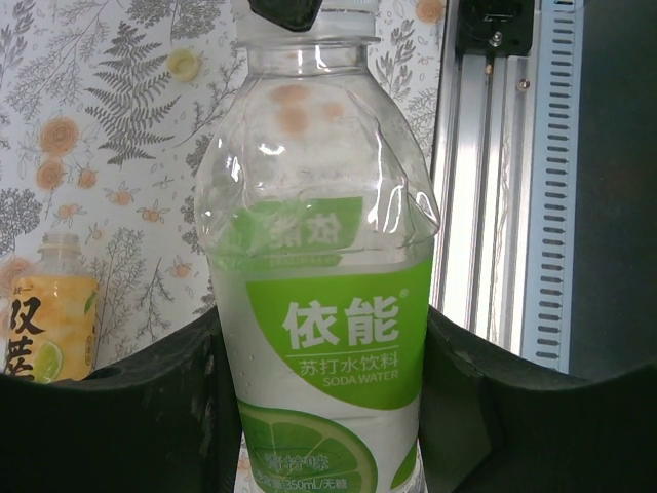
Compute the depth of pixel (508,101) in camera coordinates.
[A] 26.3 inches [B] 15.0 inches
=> [B]
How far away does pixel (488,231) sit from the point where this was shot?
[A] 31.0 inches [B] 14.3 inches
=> [B]
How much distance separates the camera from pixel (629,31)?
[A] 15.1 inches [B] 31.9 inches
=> [A]
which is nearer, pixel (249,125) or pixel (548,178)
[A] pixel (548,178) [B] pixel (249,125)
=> [B]
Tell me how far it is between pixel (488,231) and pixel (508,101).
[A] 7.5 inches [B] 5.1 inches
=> [B]
